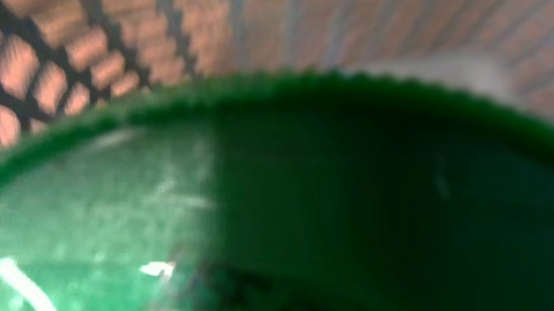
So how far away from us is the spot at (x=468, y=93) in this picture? 346 millimeters.
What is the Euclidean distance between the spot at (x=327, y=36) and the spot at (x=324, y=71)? 46 millimeters.
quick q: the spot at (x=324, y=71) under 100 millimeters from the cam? No.
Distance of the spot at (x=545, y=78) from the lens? 287 millimeters.
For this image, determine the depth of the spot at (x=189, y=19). 208 millimeters.
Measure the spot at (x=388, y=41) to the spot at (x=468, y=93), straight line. 118 millimeters.
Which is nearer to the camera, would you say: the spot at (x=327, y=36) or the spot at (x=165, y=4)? The spot at (x=165, y=4).
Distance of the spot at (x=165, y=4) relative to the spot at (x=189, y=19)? 18 millimeters.
